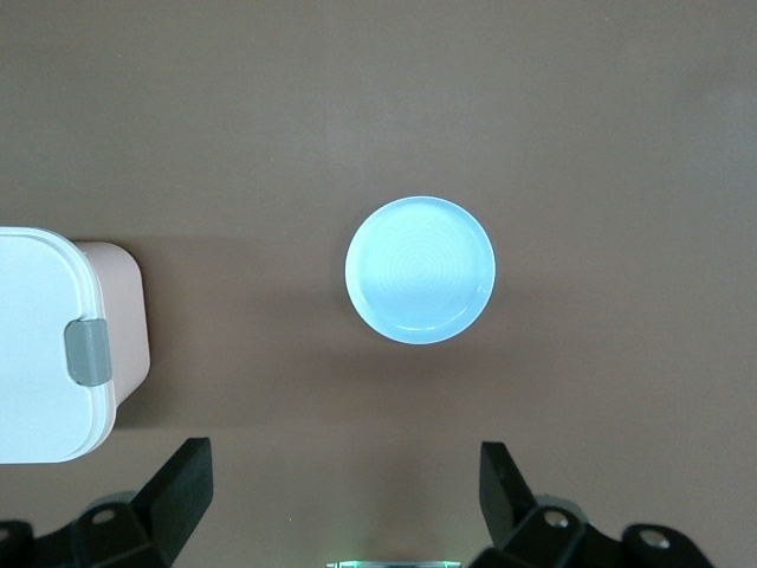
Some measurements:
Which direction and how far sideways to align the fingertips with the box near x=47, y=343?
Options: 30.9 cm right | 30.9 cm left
30.9 cm left
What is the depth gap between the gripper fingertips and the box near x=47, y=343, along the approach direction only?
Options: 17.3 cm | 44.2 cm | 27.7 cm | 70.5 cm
27.7 cm
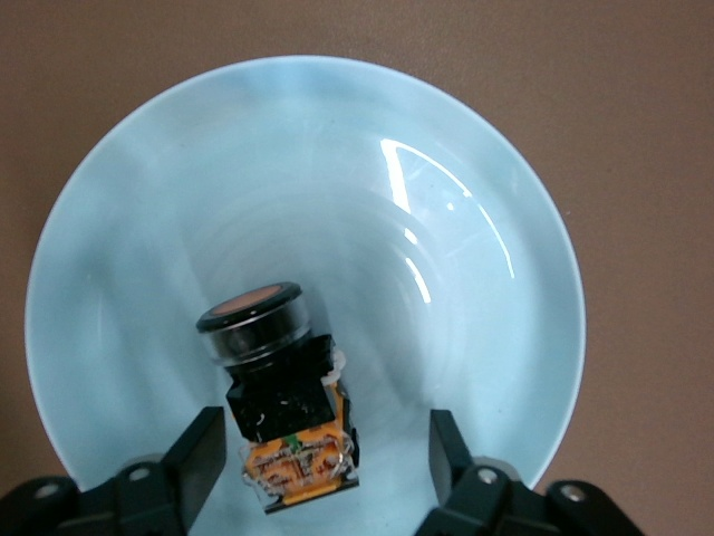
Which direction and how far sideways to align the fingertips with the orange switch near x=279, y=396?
1.4 cm left
